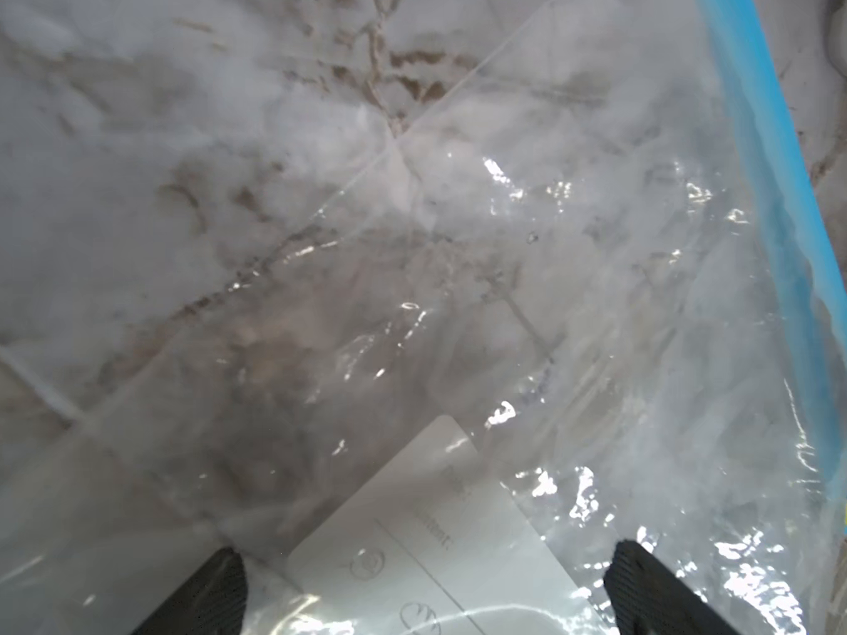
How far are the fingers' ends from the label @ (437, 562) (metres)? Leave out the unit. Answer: 0.03
